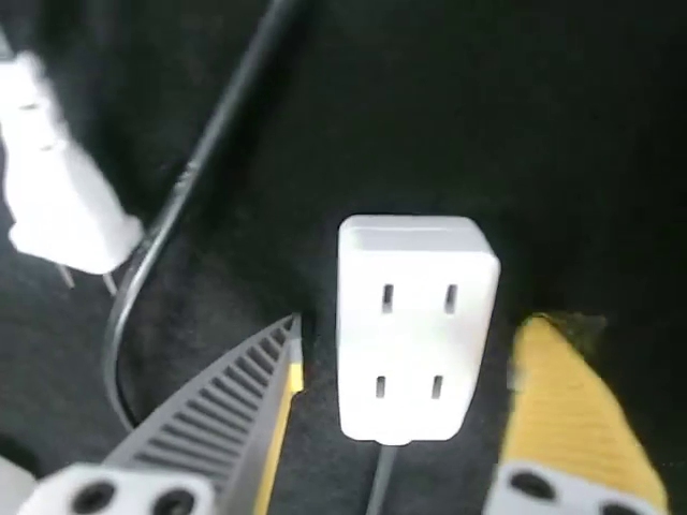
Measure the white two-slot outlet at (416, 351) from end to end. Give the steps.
Actual size ≈ 5.0 cm
Edges: (415, 438), (419, 216)
Apparent size = √((419 - 415)² + (438 - 216)²) = 222 px
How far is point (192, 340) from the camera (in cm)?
12.4
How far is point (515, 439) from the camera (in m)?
0.08
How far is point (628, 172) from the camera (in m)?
0.10
